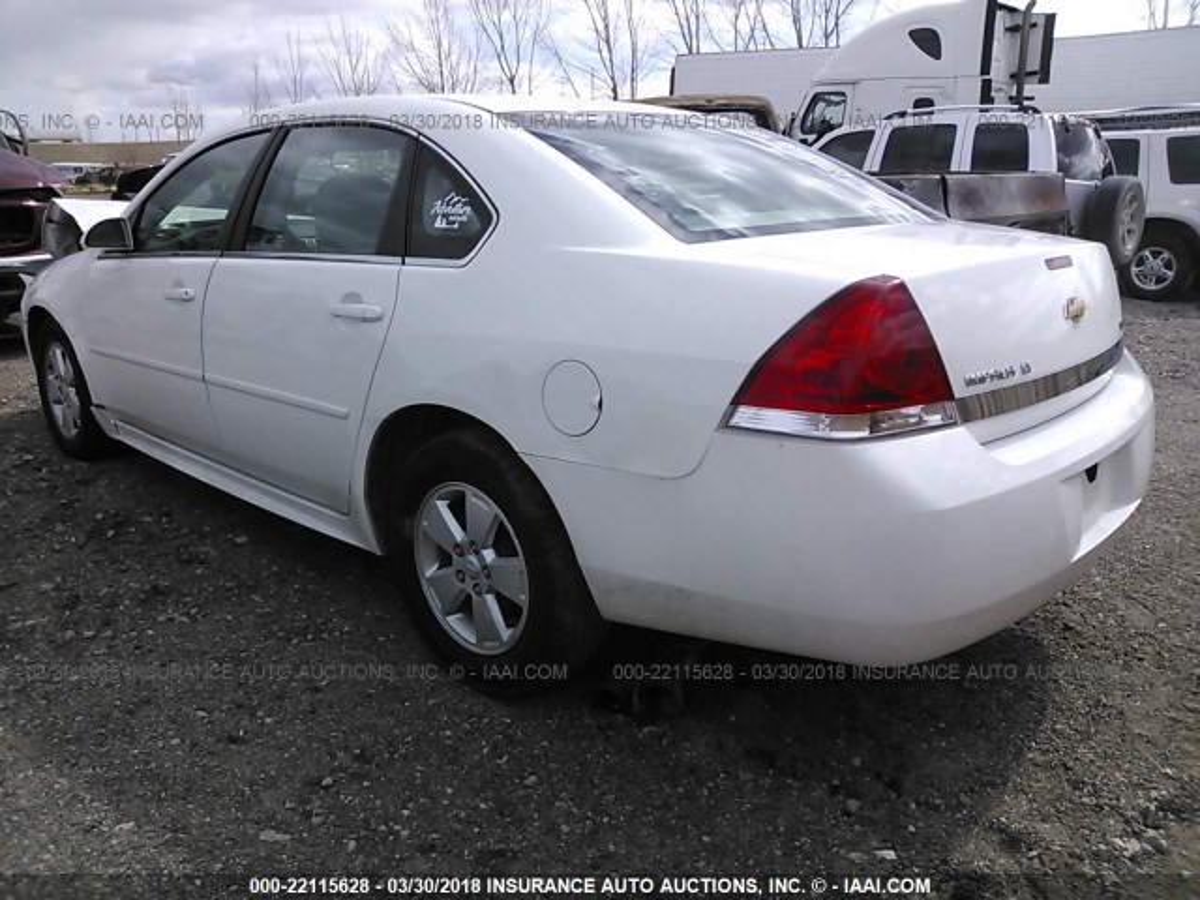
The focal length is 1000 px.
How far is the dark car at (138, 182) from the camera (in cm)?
723.0
